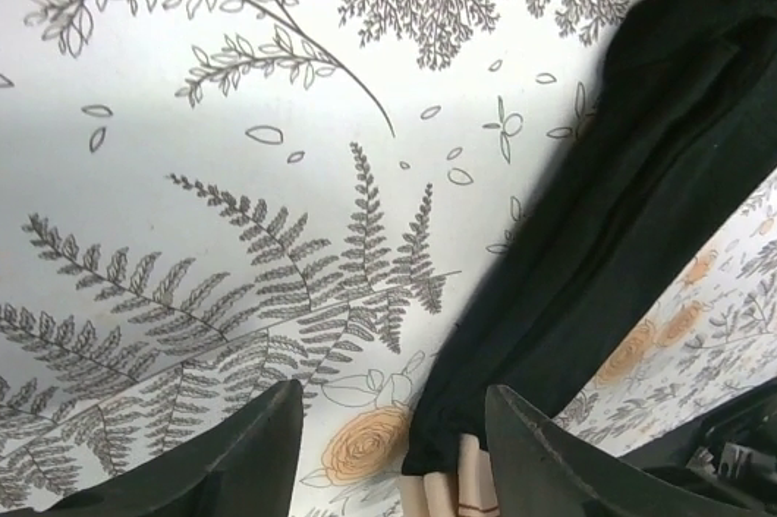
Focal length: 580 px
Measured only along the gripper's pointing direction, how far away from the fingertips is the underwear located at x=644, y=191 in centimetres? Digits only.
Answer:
6.9
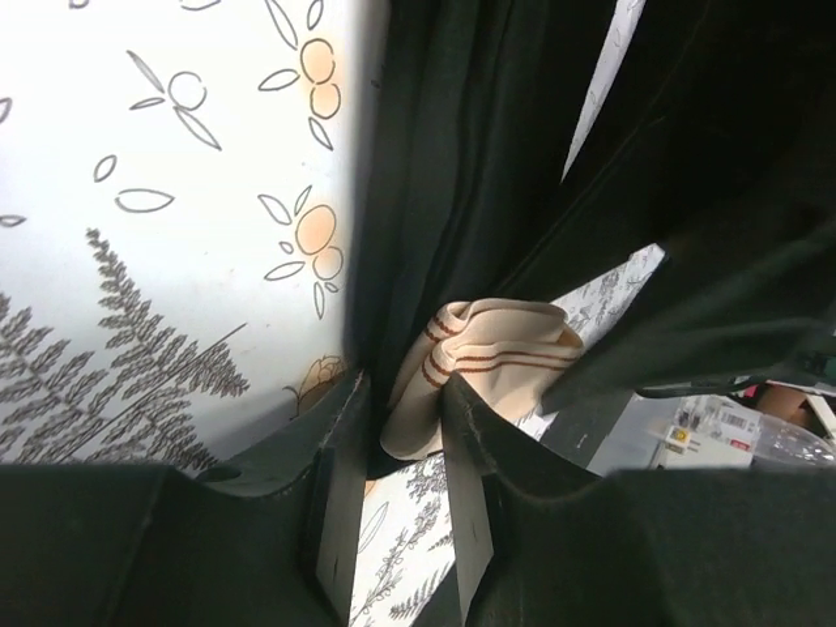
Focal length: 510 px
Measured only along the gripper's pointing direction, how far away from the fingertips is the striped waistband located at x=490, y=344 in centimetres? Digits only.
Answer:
1.4
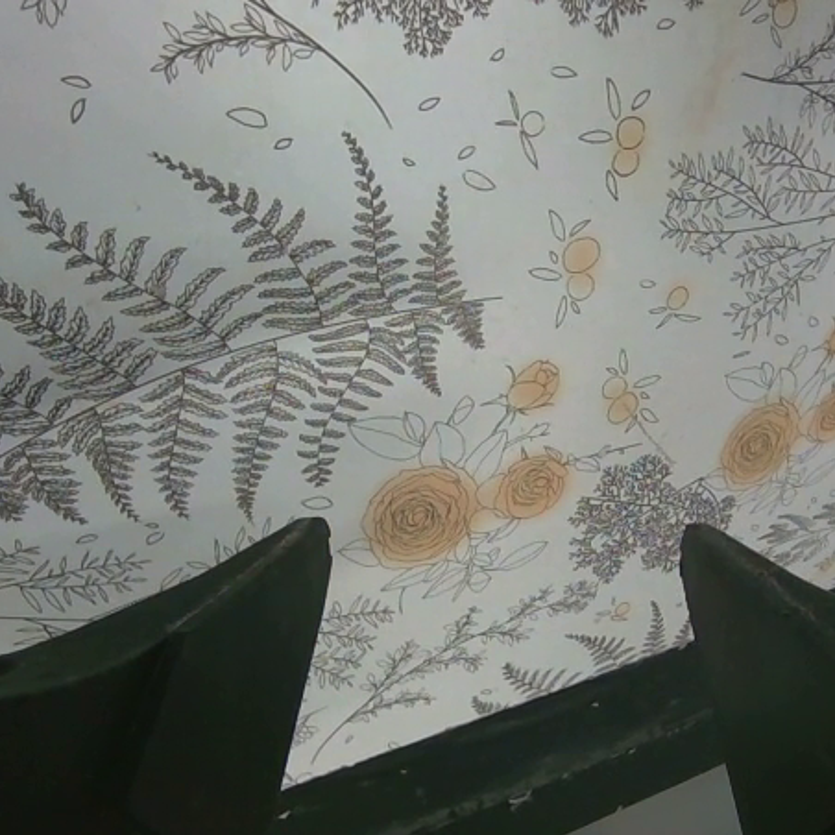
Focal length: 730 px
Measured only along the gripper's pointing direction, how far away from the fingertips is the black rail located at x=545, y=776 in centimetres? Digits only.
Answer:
2.2
